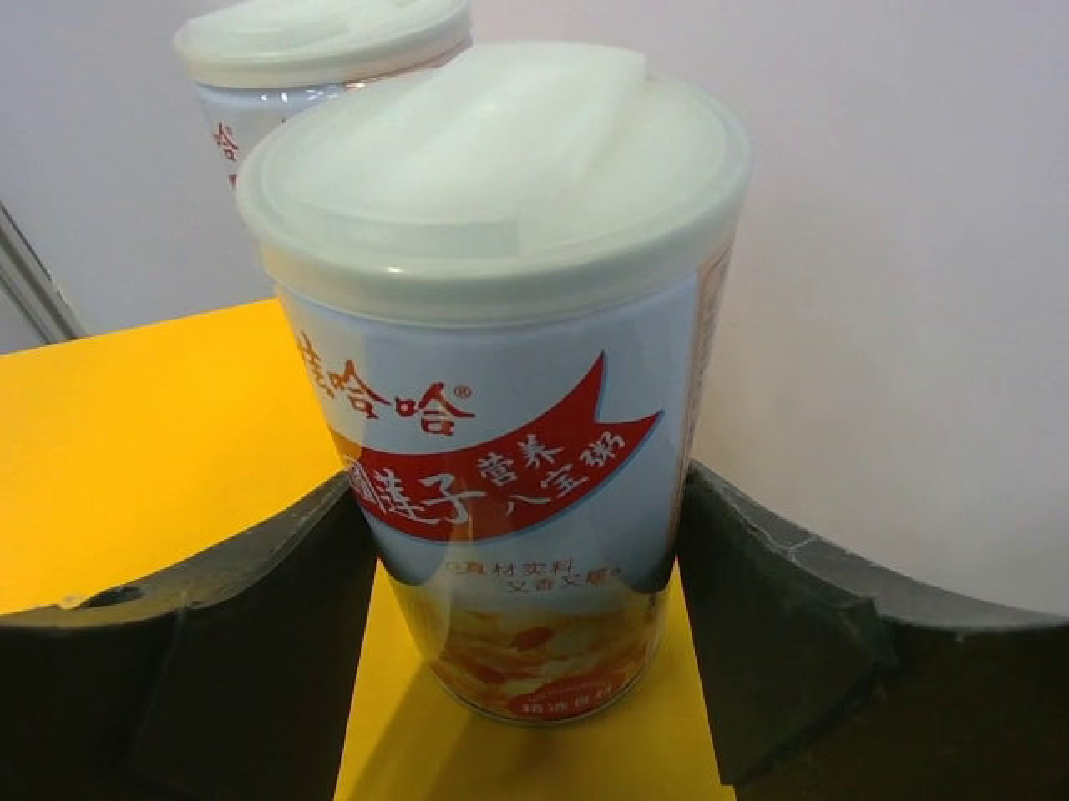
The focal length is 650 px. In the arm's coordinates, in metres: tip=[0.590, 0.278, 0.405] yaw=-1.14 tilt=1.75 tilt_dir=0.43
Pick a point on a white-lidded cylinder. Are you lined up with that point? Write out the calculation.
White-lidded cylinder: pixel (495, 232)
Where the gripper would land if lowered straight down: (533, 570)
Gap right in the image ≈ 0.001 m
Gap up in the image ≈ -0.034 m (as if seen from straight overhead; perspective puts the point's pixel above the landing spot)
Image right, in the arm's axes = (cos(yaw), sin(yaw)) = (cos(-1.14), sin(-1.14)) = (0.418, -0.909)
Image up, in the arm's axes = (-sin(yaw), cos(yaw)) = (0.909, 0.418)
Move = gap right × image right + gap up × image up = 0.001 × (0.418, -0.909) + (-0.034) × (0.909, 0.418) = (-0.030, -0.015) m
Goal = tip + move = (0.590, 0.278) + (-0.030, -0.015) = (0.560, 0.263) m
Distance to move = √((-0.030)² + (-0.015)²) = 0.034 m
Lined up (within 0.02 m)? 0.034 ≥ 0.02, so no
